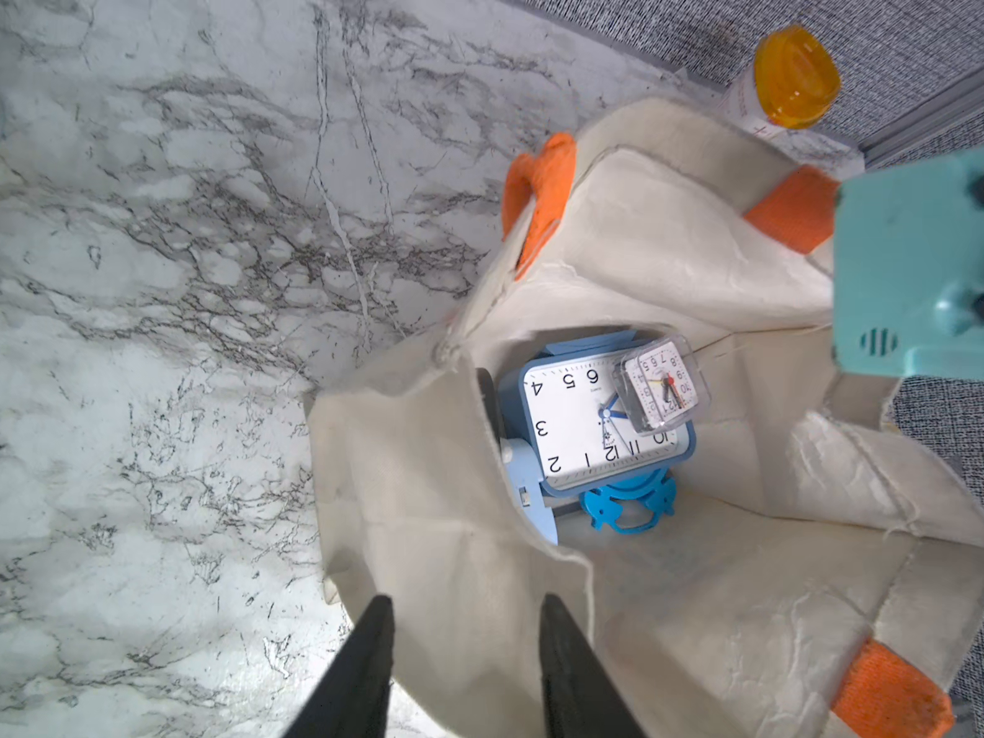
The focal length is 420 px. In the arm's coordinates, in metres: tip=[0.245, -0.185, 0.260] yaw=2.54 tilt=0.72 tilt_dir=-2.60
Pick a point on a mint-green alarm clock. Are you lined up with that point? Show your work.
Mint-green alarm clock: at (933, 257)
Going straight down, the gripper lands at: (352, 504)
Gap right in the image ~ 0.131 m
Gap up in the image ~ 0.085 m
Image right, in the arm's axes = (cos(yaw), sin(yaw)) = (cos(2.54), sin(2.54)) = (-0.824, 0.566)
Image up, in the arm's axes = (-sin(yaw), cos(yaw)) = (-0.566, -0.824)
Move = gap right * image right + gap up * image up = 0.131 * (-0.824, 0.566) + 0.085 * (-0.566, -0.824) = (-0.156, 0.004) m
Goal = tip + move = (0.245, -0.185) + (-0.156, 0.004) = (0.089, -0.181) m
Distance to move = sqrt((-0.156)**2 + 0.004**2) = 0.156 m
Lined up (within 0.02 m)? 0.156 >= 0.02, so no
